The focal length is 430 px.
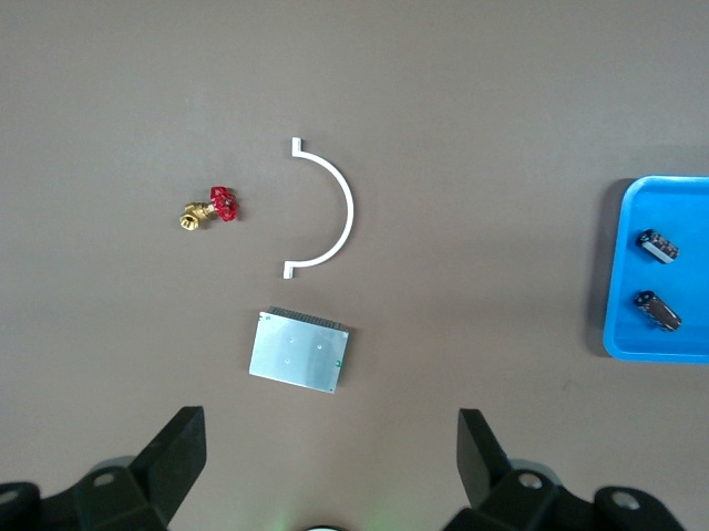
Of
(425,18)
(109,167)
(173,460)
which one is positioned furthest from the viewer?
(109,167)

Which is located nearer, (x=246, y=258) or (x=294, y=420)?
(x=246, y=258)

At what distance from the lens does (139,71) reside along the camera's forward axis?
23.44 inches

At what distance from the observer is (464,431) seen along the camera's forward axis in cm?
14.2

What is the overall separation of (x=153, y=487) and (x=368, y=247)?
1.734ft

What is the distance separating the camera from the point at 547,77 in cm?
58.0

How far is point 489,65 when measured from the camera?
580mm

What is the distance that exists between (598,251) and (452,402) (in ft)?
1.029

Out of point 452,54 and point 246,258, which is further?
point 246,258

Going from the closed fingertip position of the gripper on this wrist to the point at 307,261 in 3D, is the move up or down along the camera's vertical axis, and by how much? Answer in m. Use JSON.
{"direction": "up", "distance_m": 0.075}

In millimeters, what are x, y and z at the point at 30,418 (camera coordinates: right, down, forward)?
(-539, 245, 700)

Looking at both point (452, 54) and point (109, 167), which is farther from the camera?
point (109, 167)

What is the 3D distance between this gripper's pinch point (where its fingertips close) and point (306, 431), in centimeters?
56.6

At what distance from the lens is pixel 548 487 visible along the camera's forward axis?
4.02 inches

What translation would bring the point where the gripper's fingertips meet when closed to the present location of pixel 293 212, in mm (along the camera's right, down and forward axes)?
(-84, -146, 461)

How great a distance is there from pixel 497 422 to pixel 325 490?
304 mm

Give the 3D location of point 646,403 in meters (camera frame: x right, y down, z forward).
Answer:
(0.449, 0.207, 0.662)

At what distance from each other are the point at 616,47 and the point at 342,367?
0.591 metres

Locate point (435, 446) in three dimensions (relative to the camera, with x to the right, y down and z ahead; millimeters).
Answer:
(125, 283, 686)

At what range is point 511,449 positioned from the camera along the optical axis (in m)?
0.683

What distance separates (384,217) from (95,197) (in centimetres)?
42.8

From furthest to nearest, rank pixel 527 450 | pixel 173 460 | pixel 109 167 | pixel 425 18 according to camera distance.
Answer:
pixel 527 450 > pixel 109 167 > pixel 425 18 > pixel 173 460

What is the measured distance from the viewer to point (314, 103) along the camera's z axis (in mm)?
596

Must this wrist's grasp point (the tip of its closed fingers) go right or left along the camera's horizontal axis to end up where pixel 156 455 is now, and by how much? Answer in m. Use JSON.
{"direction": "left", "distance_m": 0.045}

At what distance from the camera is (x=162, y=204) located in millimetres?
629

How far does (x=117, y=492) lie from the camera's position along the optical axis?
0.327 ft

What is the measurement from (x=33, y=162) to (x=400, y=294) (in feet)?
1.880
